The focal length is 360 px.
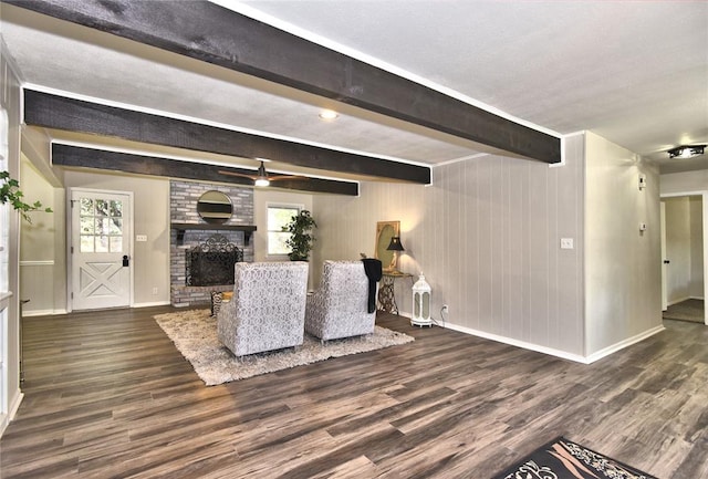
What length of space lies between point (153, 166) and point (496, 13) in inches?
187

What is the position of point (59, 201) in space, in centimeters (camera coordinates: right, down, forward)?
(-512, -65, 618)

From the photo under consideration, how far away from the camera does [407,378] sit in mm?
3357

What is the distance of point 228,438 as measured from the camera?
7.72 feet

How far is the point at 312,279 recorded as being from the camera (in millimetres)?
8938

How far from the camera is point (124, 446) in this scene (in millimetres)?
2258

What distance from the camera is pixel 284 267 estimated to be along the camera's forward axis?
3.76m

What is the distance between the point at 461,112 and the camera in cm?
292

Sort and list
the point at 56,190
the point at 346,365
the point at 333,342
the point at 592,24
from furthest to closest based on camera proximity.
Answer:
the point at 56,190, the point at 333,342, the point at 346,365, the point at 592,24

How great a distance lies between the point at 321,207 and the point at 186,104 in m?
5.57

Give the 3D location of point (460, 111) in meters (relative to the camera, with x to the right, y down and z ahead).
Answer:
(0.87, -1.05, 2.91)

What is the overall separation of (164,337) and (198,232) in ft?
10.1

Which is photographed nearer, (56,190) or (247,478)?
(247,478)

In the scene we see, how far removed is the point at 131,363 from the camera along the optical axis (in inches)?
147

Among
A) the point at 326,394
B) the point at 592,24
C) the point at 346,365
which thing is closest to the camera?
the point at 592,24

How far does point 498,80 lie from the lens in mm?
2588

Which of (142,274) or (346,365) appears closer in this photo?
(346,365)

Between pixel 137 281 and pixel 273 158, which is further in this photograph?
pixel 137 281

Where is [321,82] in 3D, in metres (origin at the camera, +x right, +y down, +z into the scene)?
(-0.19, -0.92, 2.08)

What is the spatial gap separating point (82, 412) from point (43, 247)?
4795 mm

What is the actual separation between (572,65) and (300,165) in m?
2.93

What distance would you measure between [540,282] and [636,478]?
2493 millimetres

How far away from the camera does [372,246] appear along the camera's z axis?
22.9 ft
